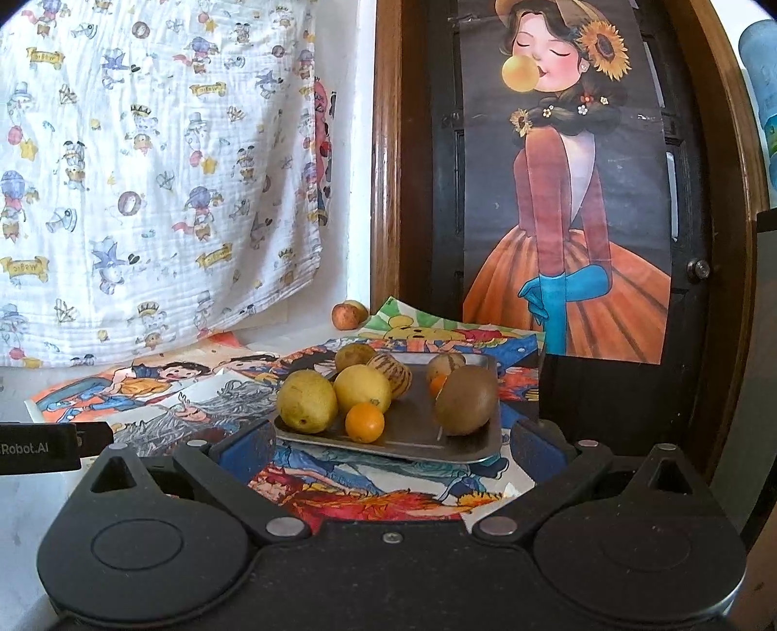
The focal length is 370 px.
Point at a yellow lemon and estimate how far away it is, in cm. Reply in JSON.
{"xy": [363, 388], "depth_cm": 32.2}
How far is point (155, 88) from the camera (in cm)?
35.6
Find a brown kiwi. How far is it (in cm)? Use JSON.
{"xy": [465, 398], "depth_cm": 29.2}
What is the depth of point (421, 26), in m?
0.84
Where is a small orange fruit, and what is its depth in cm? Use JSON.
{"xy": [364, 422], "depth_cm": 29.0}
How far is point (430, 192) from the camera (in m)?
1.00
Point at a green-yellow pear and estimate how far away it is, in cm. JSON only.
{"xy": [307, 400], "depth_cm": 29.5}
